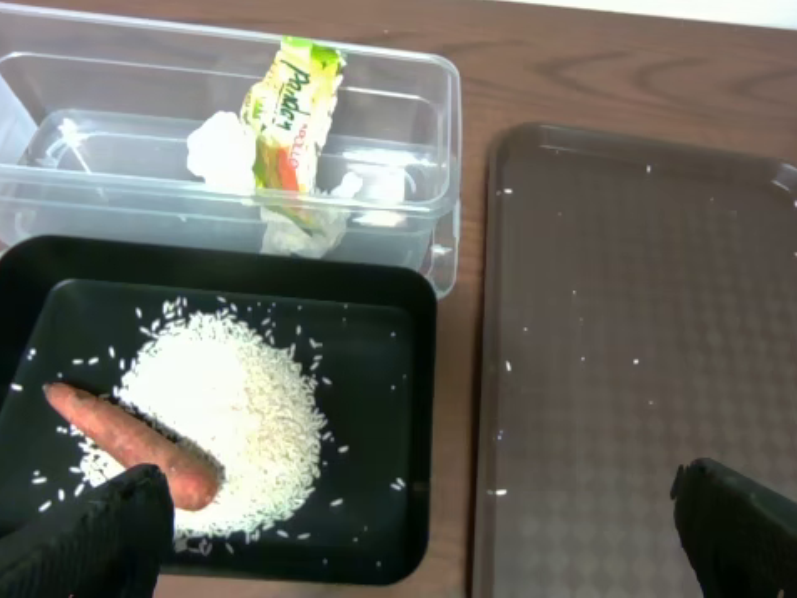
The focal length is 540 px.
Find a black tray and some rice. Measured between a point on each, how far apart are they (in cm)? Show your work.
Black tray: pixel (69, 288), depth ≈ 36.9 cm
Rice: pixel (221, 390), depth ≈ 34.5 cm
Offset across the image ≈ 13.1 cm
Depth offset = 36.9 - 34.5 = 2.4 cm
Distance = √(offset across the image² + depth offset²) = √(13.1² + 2.4²) = 13.3 cm
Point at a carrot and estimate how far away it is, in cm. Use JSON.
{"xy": [121, 433], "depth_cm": 30.8}
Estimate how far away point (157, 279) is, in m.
0.371
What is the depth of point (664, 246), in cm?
43.8
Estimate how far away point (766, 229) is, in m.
0.457
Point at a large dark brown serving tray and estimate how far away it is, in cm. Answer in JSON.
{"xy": [680, 339], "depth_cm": 40.0}
